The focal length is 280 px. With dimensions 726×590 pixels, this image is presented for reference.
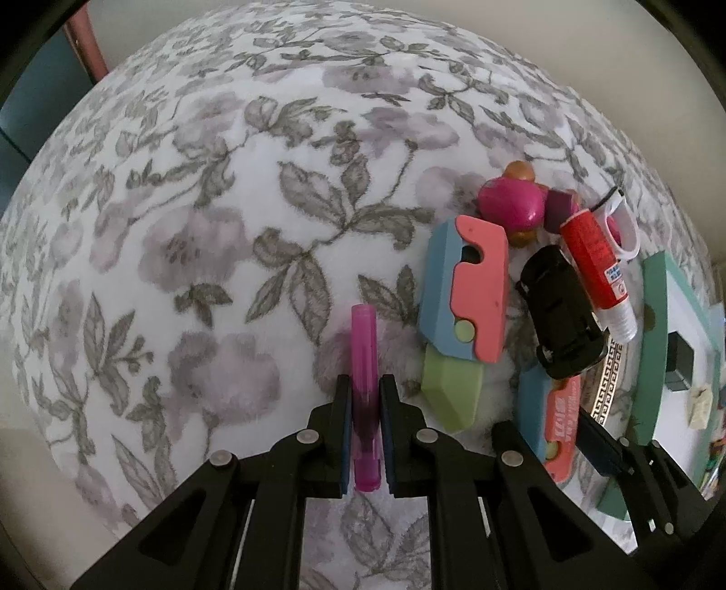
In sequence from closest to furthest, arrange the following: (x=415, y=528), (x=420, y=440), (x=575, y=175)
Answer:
(x=420, y=440)
(x=415, y=528)
(x=575, y=175)

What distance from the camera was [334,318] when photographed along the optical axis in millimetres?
131

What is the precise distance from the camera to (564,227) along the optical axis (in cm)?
11.4

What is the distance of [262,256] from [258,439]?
9.0 centimetres

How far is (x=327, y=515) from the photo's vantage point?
0.360 ft

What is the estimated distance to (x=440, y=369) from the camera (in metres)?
0.12

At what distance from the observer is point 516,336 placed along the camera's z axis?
0.445ft

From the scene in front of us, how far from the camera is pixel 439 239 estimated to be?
0.423 ft

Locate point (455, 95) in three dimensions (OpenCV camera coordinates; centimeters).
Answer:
(8.0, -18.4, 17.5)

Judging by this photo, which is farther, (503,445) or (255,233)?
(255,233)

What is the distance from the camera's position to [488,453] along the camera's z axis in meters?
0.12

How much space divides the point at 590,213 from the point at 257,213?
183 millimetres

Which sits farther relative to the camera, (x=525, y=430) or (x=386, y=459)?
(x=525, y=430)

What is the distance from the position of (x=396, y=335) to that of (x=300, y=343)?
4.5cm

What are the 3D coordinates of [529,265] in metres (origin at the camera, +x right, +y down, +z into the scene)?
(0.090, -0.025, 0.130)

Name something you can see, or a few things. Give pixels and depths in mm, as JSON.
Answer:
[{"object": "thin pink stick", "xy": [363, 359], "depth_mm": 113}]

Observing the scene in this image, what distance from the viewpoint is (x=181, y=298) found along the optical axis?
0.13 m

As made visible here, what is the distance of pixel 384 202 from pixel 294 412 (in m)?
0.12
